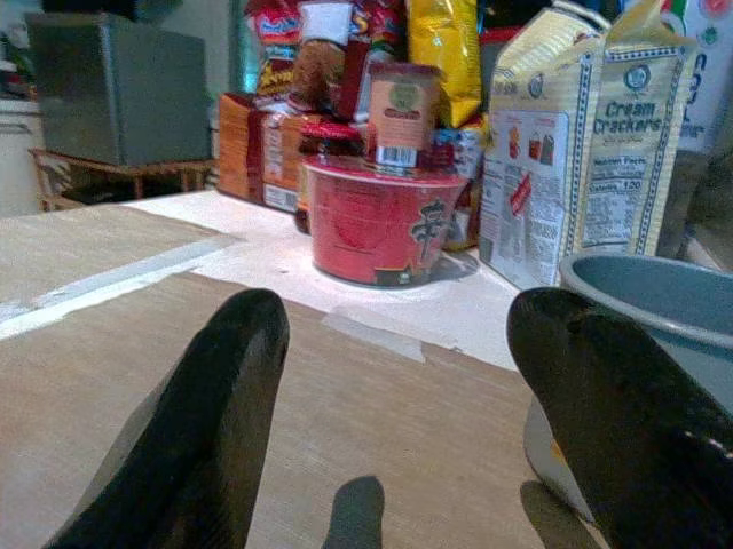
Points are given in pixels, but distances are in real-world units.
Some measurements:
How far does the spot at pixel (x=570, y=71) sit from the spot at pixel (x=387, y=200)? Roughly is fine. Approx. 6 inches.
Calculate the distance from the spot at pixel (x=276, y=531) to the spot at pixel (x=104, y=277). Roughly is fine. Approx. 9 inches.
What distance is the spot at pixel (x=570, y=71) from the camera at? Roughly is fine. Approx. 11 inches.
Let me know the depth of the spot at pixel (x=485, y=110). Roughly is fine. Approx. 18 inches.
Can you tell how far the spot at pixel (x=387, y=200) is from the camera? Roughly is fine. Approx. 13 inches.
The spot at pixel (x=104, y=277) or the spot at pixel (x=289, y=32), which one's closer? The spot at pixel (x=104, y=277).
